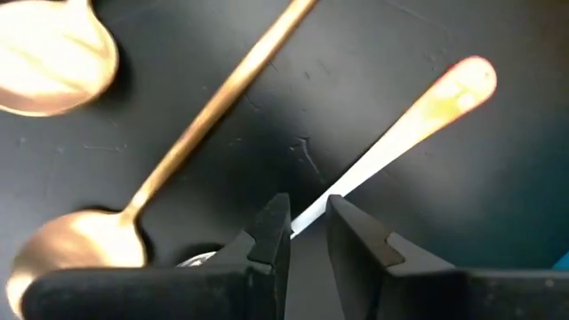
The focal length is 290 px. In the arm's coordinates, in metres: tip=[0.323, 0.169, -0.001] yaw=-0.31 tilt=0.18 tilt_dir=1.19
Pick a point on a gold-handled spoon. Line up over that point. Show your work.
Gold-handled spoon: at (418, 112)
Going straight down, the gripper lands at: (311, 207)
Gap right in the image ≈ 0.040 m
Gap up in the image ≈ 0.036 m
Image right, in the arm's axes = (cos(yaw), sin(yaw)) = (cos(-0.31), sin(-0.31)) = (0.952, -0.305)
Image up, in the arm's axes = (-sin(yaw), cos(yaw)) = (0.305, 0.952)
Move = gap right · image right + gap up · image up = 0.040 · (0.952, -0.305) + 0.036 · (0.305, 0.952) = (0.049, 0.022) m
Target = tip + move = (0.323, 0.169) + (0.049, 0.022) = (0.372, 0.191) m
Length of the move = √(0.049² + 0.022²) = 0.054 m
Lined up already (within 0.02 m)? 0.054 ≥ 0.02, so no
